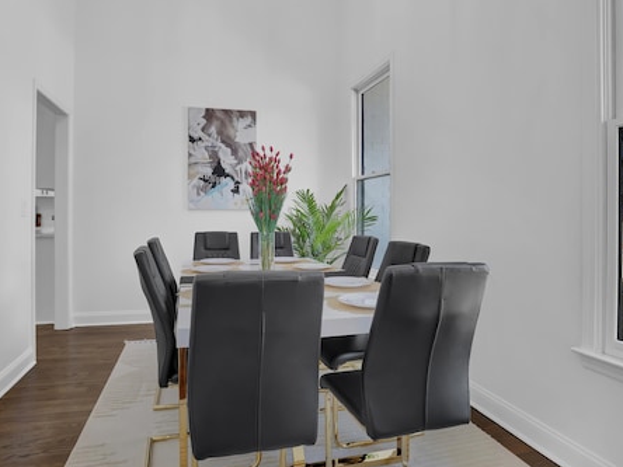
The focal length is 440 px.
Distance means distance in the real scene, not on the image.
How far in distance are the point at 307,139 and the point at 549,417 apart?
3596 millimetres

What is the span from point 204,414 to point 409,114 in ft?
9.12

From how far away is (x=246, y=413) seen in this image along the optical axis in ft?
4.48

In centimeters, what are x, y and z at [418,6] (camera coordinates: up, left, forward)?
(169, -79, 322)

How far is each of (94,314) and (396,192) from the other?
321 cm

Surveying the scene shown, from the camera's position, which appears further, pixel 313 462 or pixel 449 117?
pixel 449 117

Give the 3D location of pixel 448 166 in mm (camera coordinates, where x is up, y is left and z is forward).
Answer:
(455, -910, 2959)

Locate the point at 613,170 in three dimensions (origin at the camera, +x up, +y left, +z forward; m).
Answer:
(0.26, -1.22, 1.83)

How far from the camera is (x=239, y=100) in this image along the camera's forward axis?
4697mm

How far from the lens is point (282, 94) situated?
4837 mm

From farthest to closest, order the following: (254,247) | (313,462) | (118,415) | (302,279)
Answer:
(254,247), (118,415), (313,462), (302,279)

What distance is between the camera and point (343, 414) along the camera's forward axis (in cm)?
250

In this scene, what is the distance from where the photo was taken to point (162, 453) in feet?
6.77

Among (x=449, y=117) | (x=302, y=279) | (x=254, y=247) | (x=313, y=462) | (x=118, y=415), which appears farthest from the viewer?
(x=254, y=247)

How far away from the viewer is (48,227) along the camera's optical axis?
4.33m

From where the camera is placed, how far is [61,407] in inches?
100.0

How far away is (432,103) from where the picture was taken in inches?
122

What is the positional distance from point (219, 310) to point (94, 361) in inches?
103

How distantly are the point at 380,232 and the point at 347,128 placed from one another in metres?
1.27

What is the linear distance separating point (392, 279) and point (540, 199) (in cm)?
124

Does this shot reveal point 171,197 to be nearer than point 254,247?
No

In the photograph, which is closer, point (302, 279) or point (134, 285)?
point (302, 279)

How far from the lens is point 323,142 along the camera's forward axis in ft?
16.4
